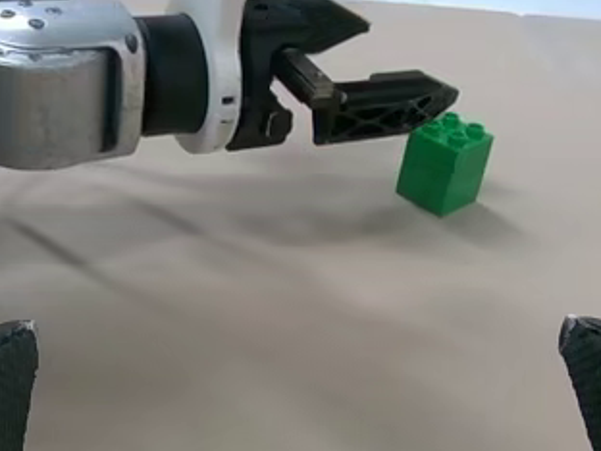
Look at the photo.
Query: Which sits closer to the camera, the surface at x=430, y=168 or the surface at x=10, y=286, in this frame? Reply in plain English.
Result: Of the surface at x=10, y=286 and the surface at x=430, y=168, the one nearer the lens is the surface at x=10, y=286.
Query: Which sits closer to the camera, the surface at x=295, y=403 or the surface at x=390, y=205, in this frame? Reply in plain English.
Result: Of the surface at x=390, y=205 and the surface at x=295, y=403, the one nearer the lens is the surface at x=295, y=403.
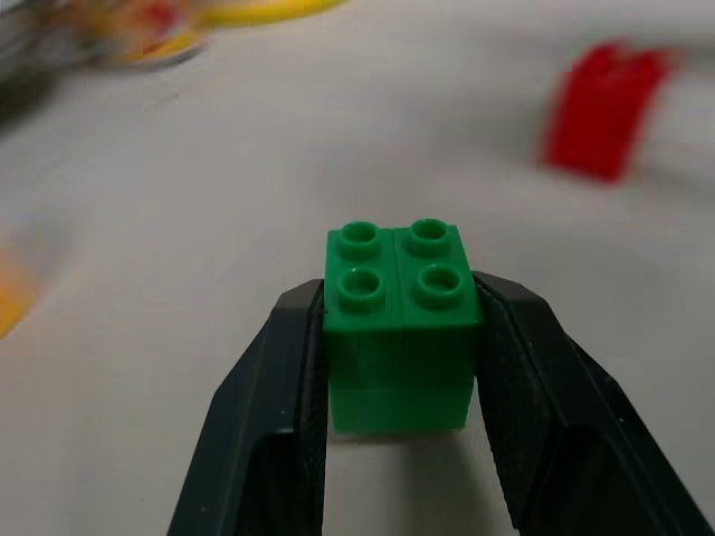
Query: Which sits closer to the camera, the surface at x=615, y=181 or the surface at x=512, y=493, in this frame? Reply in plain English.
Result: Of the surface at x=512, y=493 and the surface at x=615, y=181, the one nearer the lens is the surface at x=512, y=493.
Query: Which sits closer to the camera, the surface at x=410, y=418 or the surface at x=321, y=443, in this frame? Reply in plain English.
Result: Of the surface at x=321, y=443 and the surface at x=410, y=418, the one nearer the lens is the surface at x=321, y=443.
